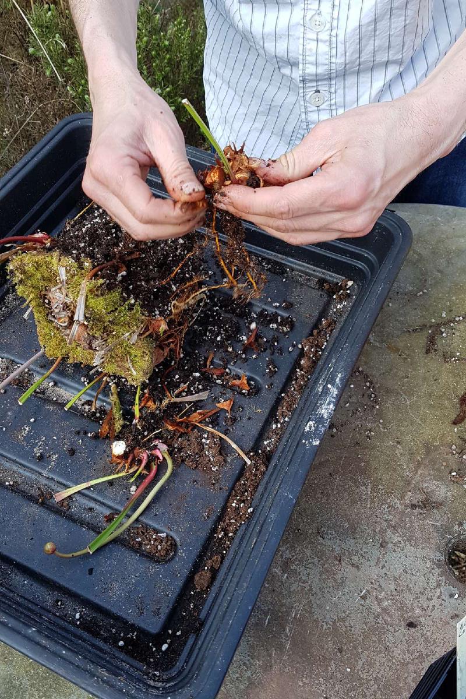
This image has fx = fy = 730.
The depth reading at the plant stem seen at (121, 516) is 25.0 inches.
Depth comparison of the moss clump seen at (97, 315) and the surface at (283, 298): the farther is the surface at (283, 298).
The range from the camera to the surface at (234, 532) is 25.4 inches.
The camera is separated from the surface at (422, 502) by 28.7 inches.
